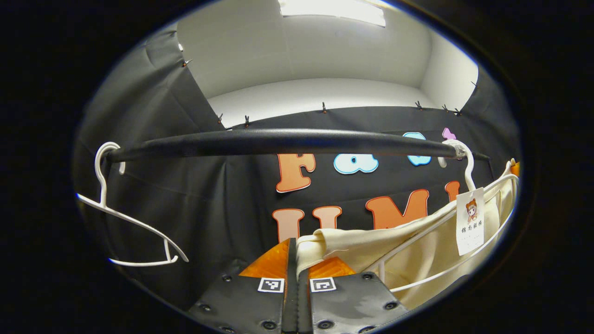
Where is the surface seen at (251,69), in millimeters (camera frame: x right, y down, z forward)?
(-544, -1355, 1326)

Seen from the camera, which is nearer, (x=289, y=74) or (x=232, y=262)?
(x=232, y=262)

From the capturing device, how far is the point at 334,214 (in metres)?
0.593

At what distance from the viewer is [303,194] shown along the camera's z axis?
0.673 m

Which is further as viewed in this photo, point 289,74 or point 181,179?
point 289,74

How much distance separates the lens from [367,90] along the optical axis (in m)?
1.407

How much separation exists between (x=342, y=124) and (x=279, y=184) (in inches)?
21.19

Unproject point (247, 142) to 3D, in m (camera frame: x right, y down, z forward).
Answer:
(-0.028, -0.018, 0.081)

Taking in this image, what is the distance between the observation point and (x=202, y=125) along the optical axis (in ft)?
2.242

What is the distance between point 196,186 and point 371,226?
0.807 m

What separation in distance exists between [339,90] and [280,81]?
77.7cm

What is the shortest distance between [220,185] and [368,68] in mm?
2223

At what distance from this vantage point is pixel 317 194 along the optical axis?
657 mm

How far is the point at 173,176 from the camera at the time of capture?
0.443 m

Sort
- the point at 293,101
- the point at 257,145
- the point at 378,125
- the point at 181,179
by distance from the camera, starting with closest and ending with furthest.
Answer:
the point at 257,145, the point at 181,179, the point at 378,125, the point at 293,101

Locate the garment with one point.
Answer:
[417,246]

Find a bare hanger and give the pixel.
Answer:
(134, 228)

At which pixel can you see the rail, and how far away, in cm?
(287, 141), 8.3 cm

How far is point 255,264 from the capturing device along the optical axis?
0.084 meters

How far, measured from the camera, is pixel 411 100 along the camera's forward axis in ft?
4.137
